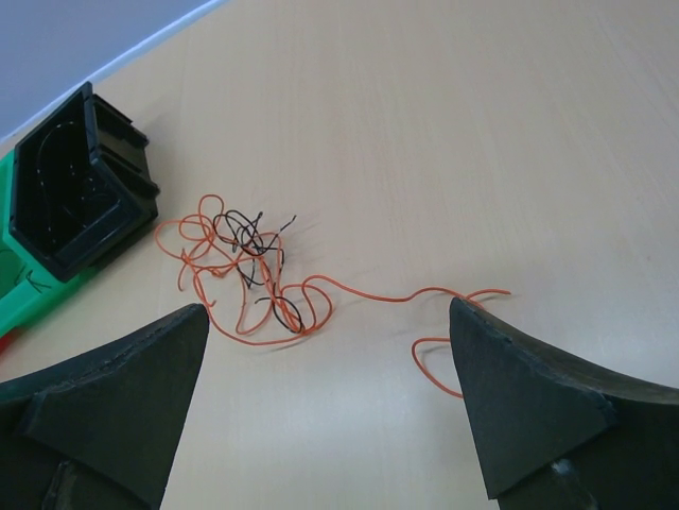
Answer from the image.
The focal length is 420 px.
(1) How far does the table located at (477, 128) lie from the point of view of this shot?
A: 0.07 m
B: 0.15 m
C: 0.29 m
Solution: C
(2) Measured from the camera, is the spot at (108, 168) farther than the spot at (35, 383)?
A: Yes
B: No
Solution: A
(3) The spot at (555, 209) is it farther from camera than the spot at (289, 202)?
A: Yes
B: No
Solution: B
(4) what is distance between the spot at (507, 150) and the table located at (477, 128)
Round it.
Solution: 0.03 m
